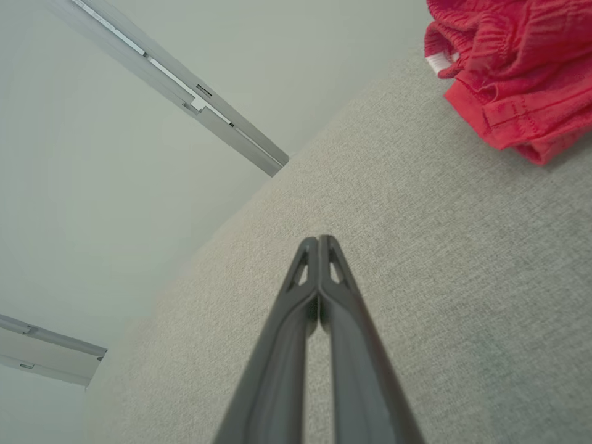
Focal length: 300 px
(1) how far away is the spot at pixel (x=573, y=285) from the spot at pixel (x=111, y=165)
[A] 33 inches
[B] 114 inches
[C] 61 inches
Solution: A
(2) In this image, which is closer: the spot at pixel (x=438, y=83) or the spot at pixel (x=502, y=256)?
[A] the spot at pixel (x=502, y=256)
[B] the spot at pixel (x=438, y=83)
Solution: A
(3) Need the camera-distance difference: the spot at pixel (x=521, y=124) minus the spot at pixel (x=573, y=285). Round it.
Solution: 1 inch
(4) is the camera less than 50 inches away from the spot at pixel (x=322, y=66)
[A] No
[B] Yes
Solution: B
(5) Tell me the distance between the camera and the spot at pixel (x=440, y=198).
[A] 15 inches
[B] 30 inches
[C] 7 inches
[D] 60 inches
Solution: C
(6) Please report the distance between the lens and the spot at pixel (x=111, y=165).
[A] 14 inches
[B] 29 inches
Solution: B
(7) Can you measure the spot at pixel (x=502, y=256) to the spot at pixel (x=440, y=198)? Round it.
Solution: 2 inches
